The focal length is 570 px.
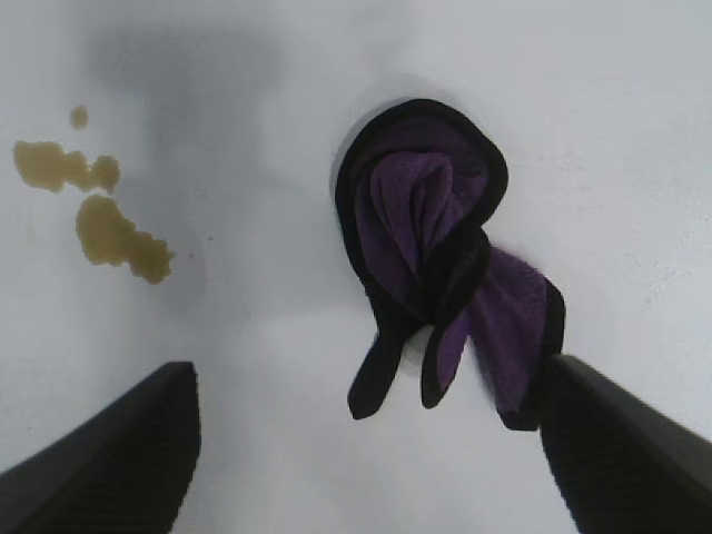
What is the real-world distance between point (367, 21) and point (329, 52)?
0.023 metres

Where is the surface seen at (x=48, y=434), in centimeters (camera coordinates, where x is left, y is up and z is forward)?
(17.4, -10.1, 32.3)

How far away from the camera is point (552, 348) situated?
9.49 inches

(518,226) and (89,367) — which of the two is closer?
(518,226)

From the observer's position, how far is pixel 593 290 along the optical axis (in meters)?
0.260

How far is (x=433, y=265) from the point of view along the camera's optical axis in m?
0.246

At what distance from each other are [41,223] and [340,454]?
0.207 m

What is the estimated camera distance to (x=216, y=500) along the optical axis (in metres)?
0.303

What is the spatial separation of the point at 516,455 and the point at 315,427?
0.099 m

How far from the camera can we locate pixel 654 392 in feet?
0.841

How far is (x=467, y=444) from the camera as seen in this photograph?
27.4 centimetres

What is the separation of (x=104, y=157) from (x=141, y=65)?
0.053 m

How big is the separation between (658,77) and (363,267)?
0.509 ft

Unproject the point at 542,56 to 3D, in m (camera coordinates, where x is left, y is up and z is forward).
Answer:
(-0.083, 0.090, 0.262)

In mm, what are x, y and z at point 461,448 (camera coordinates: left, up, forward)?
(-49, -93, 275)

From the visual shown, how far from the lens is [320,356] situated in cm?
28.9

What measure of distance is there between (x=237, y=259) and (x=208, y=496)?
0.415 feet

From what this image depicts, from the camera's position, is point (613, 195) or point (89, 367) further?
point (89, 367)

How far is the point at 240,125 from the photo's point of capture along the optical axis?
0.963 ft

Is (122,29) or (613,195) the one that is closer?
(613,195)

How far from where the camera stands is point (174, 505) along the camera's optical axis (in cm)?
10.9
